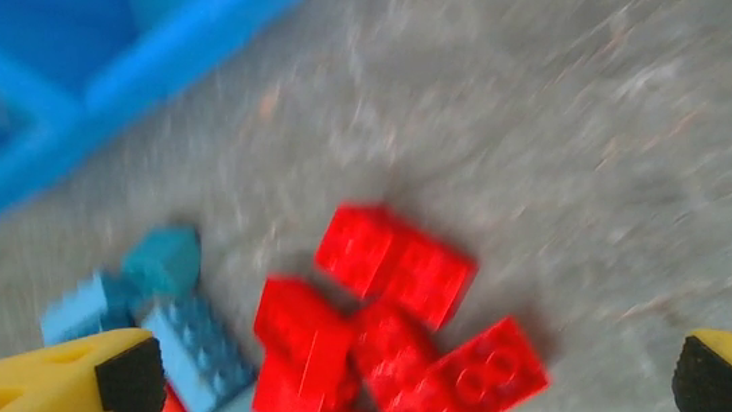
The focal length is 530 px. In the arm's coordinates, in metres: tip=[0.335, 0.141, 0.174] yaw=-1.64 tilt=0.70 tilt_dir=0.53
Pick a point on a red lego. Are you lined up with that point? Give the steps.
Red lego: at (495, 370)
Where the gripper would land, going straight down: (569, 267)
Error right in the image ≈ -0.028 m
Error up in the image ≈ -0.043 m
Image right, in the arm's axes = (cos(yaw), sin(yaw)) = (cos(-1.64), sin(-1.64)) = (-0.069, -0.998)
Image up, in the arm's axes = (-sin(yaw), cos(yaw)) = (0.998, -0.069)
Move = error right × image right + error up × image up = -0.028 × (-0.069, -0.998) + (-0.043) × (0.998, -0.069) = (-0.041, 0.031) m
New position = tip + move = (0.335, 0.141) + (-0.041, 0.031) = (0.294, 0.172) m
Distance to move = √((-0.041)² + 0.031²) = 0.051 m
Lined up (within 0.02 m)? 0.051 ≥ 0.02, so no
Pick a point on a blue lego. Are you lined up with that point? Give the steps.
Blue lego: at (163, 265)
Where the gripper would land, going straight down: (569, 267)
Error right in the image ≈ -0.220 m
Error up in the image ≈ -0.007 m
Image right, in the arm's axes = (cos(yaw), sin(yaw)) = (cos(-1.64), sin(-1.64)) = (-0.069, -0.998)
Image up, in the arm's axes = (-sin(yaw), cos(yaw)) = (0.998, -0.069)
Move = error right × image right + error up × image up = -0.220 × (-0.069, -0.998) + (-0.007) × (0.998, -0.069) = (0.008, 0.220) m
New position = tip + move = (0.335, 0.141) + (0.008, 0.220) = (0.343, 0.361) m
Distance to move = √(0.008² + 0.220²) = 0.220 m
Lined up (within 0.02 m)? 0.220 ≥ 0.02, so no
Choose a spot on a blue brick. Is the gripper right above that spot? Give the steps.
Blue brick: at (205, 366)
Where the gripper would land, going straight down: (569, 267)
Error right in the image ≈ -0.187 m
Error up in the image ≈ -0.059 m
Image right, in the arm's axes = (cos(yaw), sin(yaw)) = (cos(-1.64), sin(-1.64)) = (-0.069, -0.998)
Image up, in the arm's axes = (-sin(yaw), cos(yaw)) = (0.998, -0.069)
Move = error right × image right + error up × image up = -0.187 × (-0.069, -0.998) + (-0.059) × (0.998, -0.069) = (-0.046, 0.191) m
New position = tip + move = (0.335, 0.141) + (-0.046, 0.191) = (0.289, 0.332) m
Distance to move = √((-0.046)² + 0.191²) = 0.196 m
Lined up (within 0.02 m)? 0.196 ≥ 0.02, so no
